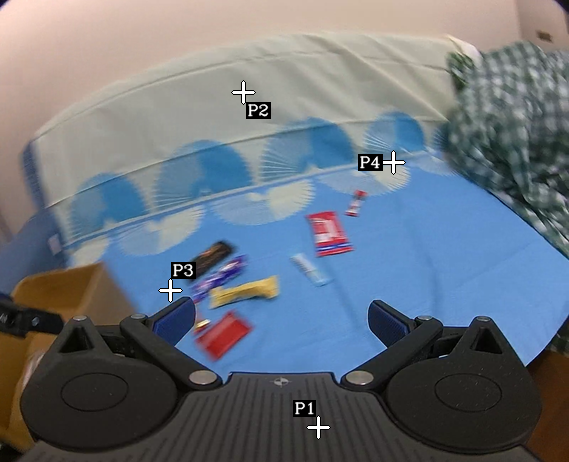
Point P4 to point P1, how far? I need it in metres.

Approximately 0.824 m

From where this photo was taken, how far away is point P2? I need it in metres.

Approximately 0.616 m

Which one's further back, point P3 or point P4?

Point P4

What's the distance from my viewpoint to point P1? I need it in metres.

Approximately 0.041 m

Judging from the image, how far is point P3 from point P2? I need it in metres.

Approximately 0.513 m

